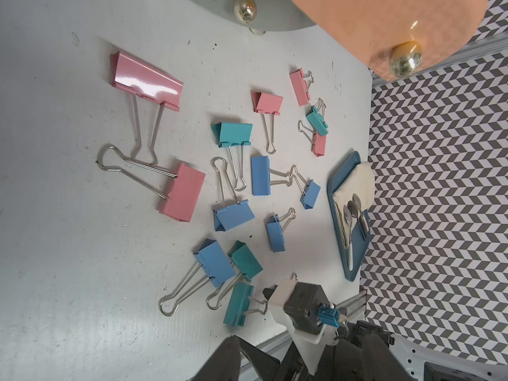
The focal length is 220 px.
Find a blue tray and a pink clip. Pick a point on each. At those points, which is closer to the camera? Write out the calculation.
Blue tray: at (339, 175), depth ≈ 58.6 cm
Pink clip: at (139, 79), depth ≈ 19.2 cm
Depths: 19.2 < 58.6
Answer: pink clip
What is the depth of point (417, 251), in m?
0.740
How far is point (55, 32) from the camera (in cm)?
16.0
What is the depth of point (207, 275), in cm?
26.9
